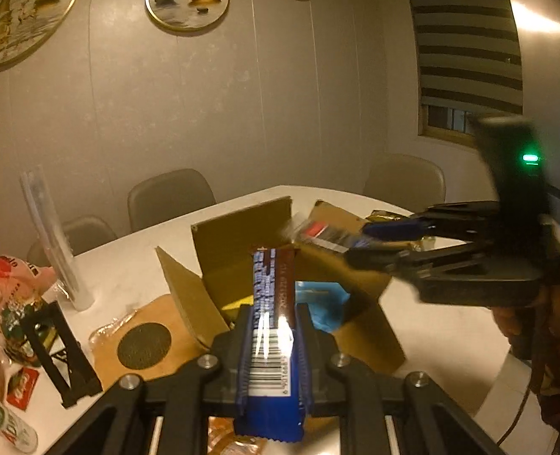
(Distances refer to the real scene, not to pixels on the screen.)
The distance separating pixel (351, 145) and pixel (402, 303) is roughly 58.7 inches.
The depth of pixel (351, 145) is 65.7 inches.
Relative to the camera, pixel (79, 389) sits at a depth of 9.1 inches.
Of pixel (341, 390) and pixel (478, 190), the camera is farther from pixel (478, 190).
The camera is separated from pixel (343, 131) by 62.5 inches.
